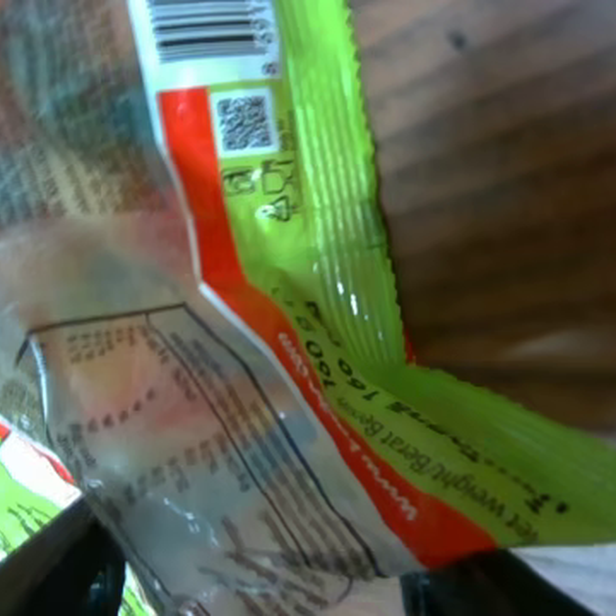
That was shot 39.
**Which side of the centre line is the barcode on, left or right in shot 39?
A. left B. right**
A. left

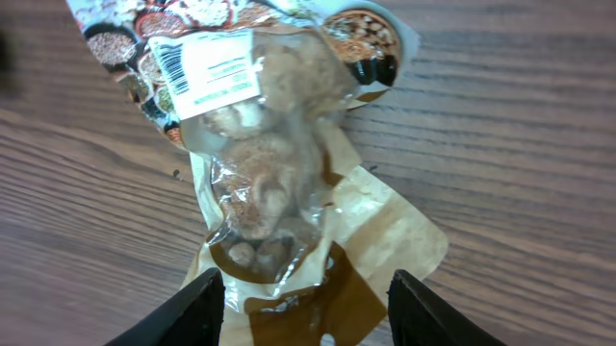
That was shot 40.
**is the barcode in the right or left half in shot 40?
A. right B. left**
B. left

